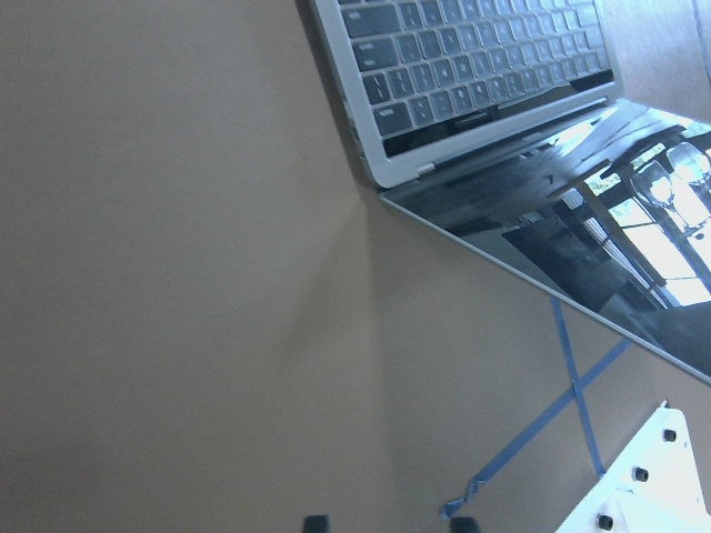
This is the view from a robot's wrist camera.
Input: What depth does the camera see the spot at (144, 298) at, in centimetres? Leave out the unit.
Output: 21.8
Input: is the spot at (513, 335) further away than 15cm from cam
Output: Yes.
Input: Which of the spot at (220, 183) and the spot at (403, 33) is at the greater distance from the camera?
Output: spot at (403, 33)
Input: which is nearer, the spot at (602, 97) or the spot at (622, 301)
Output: spot at (622, 301)
